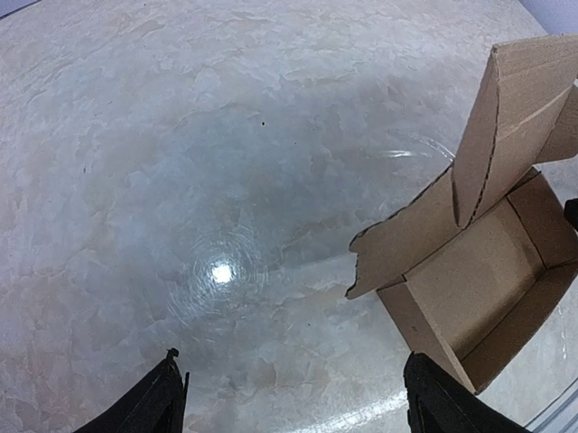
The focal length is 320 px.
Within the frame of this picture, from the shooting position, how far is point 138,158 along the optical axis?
0.789ft

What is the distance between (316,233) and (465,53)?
33.7 cm

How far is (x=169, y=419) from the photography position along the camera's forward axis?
0.08m

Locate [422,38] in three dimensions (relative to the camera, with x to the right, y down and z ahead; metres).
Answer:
(0.170, -0.230, 0.342)

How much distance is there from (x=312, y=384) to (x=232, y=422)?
61mm

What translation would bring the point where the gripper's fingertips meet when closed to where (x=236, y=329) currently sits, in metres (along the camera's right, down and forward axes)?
(-0.038, 0.025, 0.111)

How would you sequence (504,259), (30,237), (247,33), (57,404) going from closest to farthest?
(57,404)
(30,237)
(504,259)
(247,33)

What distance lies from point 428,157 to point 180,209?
0.22 meters

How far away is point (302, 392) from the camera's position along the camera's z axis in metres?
0.19

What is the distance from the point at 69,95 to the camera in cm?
25.7

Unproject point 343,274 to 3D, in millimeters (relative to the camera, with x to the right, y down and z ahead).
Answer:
(39, 42, 226)

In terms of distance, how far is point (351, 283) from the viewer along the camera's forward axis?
22.5cm

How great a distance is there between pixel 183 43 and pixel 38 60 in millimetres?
197

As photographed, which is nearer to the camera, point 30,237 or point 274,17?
point 30,237

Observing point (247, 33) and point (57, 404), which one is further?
point (247, 33)

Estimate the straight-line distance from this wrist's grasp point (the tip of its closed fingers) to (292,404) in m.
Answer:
0.12

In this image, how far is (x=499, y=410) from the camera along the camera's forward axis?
0.20m

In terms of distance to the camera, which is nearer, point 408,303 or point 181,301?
point 408,303

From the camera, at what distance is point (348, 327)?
0.700 ft

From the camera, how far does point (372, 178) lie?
25.7 centimetres

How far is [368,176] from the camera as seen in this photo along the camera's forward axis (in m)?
0.26

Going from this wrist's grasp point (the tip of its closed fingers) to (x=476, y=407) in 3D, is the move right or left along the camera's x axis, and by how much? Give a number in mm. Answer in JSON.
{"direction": "right", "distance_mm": 43}

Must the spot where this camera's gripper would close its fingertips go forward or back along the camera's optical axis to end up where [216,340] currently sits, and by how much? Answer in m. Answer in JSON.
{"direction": "forward", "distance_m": 0.106}

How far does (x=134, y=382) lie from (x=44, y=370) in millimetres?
79

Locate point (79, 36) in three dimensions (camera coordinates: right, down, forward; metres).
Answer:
(-0.259, -0.223, 0.289)

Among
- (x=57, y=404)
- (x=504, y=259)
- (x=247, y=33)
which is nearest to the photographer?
(x=57, y=404)

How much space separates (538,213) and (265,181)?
0.25 m
